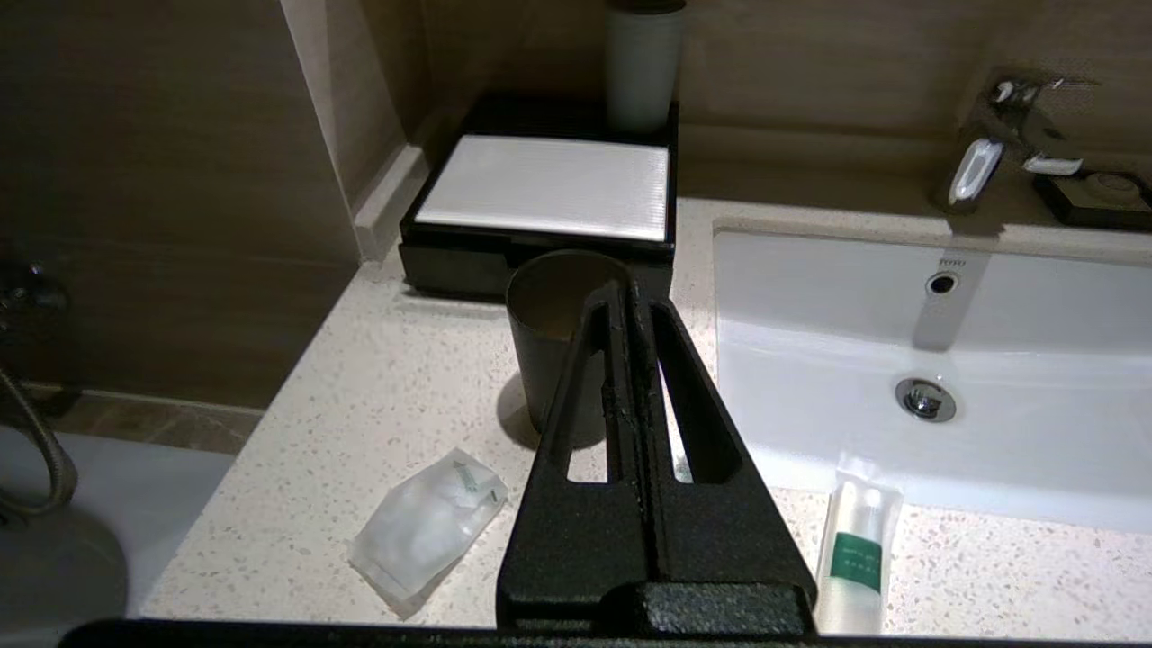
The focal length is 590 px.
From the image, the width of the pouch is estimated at 5.7cm.
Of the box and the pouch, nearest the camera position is the pouch.
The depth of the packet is 31.5cm.
